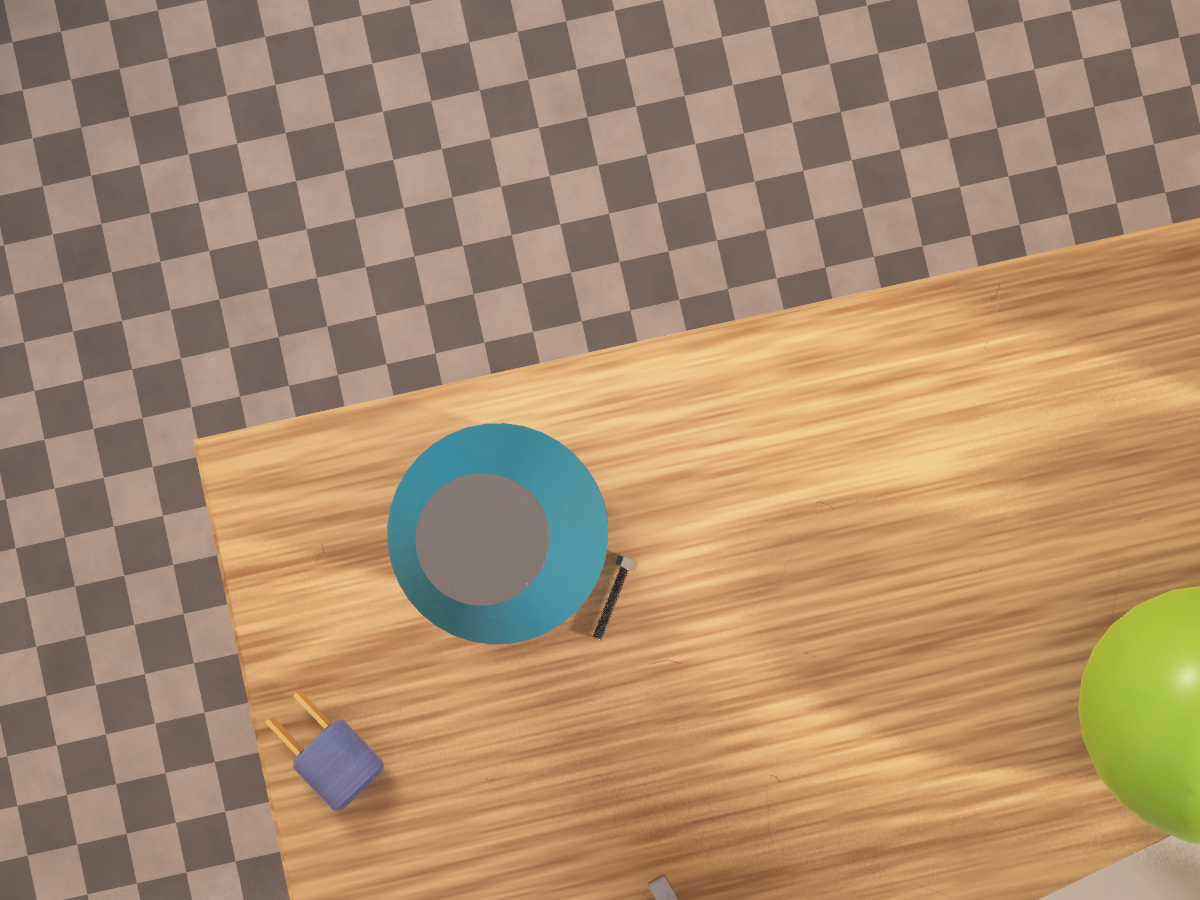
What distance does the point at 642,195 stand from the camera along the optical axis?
136.0 centimetres

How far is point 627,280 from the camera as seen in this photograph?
4.452 feet

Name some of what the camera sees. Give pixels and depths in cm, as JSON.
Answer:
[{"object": "bolt", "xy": [614, 594], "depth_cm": 46.6}, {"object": "plug", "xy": [332, 758], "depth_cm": 45.2}]

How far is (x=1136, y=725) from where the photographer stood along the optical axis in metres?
0.410

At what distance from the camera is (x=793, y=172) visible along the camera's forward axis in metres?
1.360

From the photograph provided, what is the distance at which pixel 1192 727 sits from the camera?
40.0 centimetres

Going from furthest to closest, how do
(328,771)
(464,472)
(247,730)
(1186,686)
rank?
(247,730) → (328,771) → (1186,686) → (464,472)

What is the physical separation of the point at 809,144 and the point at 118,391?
2.357 feet

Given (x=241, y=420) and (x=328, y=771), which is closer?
(x=328, y=771)

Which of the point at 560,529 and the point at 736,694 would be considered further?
the point at 736,694

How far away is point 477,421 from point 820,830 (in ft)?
0.593

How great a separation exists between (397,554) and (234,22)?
1147 mm

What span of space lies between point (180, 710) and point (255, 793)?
10.8 centimetres

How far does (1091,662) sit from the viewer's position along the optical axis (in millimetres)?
438

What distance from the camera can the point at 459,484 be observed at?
31.5 centimetres

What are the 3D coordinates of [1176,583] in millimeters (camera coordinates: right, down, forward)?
(196, 45, 471)

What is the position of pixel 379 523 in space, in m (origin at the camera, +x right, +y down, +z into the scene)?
(-0.075, 0.025, 0.472)

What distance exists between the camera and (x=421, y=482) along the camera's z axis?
0.350 metres
